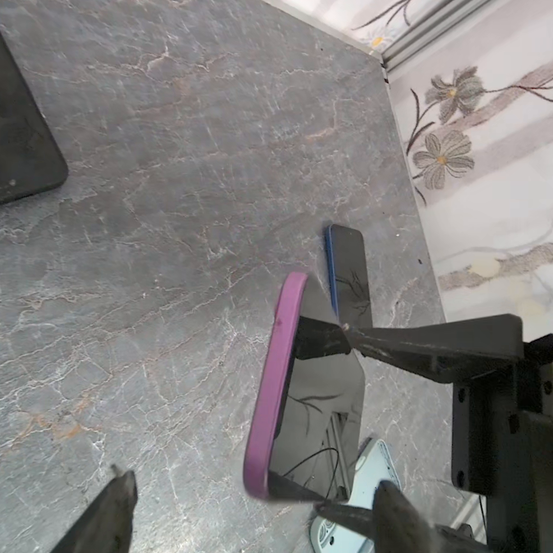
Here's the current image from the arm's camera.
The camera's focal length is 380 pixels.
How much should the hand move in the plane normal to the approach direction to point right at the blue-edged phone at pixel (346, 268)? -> 5 inches right / 4 inches down.
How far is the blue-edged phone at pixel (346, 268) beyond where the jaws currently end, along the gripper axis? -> 15 inches.
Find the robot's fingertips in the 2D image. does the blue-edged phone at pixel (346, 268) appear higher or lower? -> Higher.
